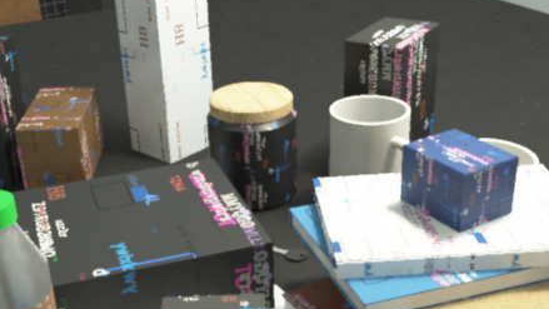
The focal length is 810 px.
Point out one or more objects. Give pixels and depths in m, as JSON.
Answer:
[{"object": "book", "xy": [428, 245], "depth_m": 0.527}]

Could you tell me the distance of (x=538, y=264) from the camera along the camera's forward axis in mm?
524

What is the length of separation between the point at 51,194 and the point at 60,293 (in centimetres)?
15.1

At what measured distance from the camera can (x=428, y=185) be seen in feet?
1.82

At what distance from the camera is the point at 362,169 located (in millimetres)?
745

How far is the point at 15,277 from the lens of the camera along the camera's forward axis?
1.580ft

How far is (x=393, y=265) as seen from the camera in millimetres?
515

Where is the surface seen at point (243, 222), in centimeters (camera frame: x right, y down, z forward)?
(-2.5, 5.5, 65.4)

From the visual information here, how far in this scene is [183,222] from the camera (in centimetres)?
65.7

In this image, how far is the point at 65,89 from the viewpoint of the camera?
36.68 inches

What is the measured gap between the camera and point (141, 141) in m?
0.94

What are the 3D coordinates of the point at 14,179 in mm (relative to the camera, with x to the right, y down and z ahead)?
(-286, 27, 871)
